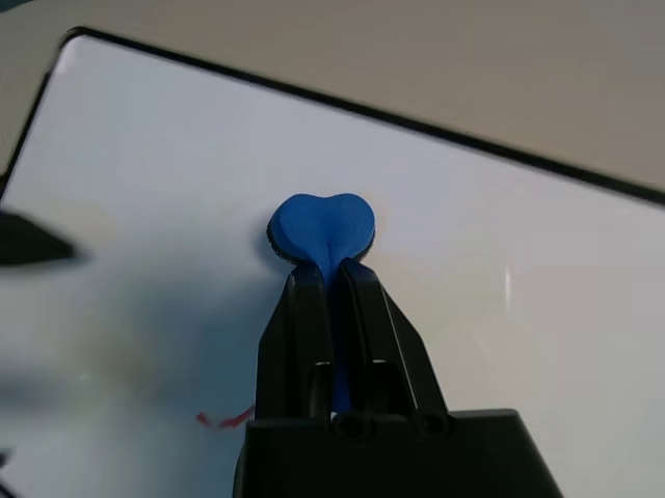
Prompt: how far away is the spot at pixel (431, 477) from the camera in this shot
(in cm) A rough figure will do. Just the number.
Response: 6

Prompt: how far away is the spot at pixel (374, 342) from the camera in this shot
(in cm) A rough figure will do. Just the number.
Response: 9

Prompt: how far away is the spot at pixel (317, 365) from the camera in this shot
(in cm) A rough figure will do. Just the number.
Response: 9

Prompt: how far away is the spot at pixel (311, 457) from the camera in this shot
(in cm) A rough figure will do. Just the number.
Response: 6

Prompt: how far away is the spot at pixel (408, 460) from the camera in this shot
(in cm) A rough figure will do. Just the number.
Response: 6

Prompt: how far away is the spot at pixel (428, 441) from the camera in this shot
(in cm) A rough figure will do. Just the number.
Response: 6

